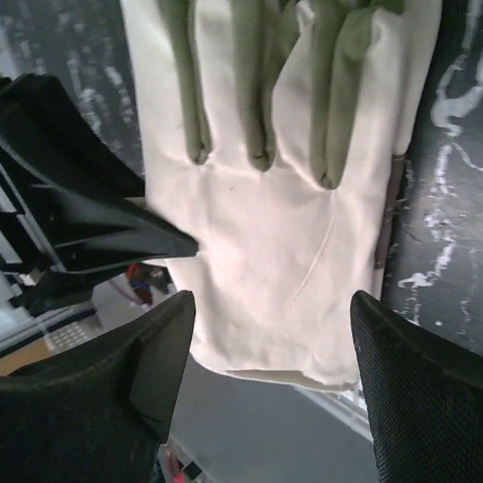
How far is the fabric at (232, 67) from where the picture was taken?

Looks like 172 millimeters.

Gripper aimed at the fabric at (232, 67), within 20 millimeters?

no

